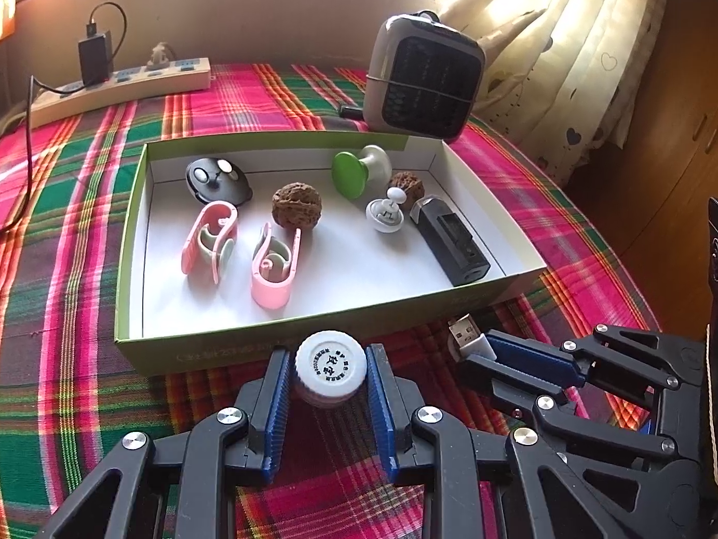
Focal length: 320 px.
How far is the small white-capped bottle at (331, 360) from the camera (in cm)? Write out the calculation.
Real size ≈ 2.8 cm
Edge pixels: (331, 330), (331, 406)
Apparent size = 406 − 330 = 76 px
Depth = focal length × real size / apparent size = 320 × 2.8 / 76 = 11.8 cm
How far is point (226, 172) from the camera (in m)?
0.185
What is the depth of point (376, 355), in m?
0.110
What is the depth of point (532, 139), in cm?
66.0
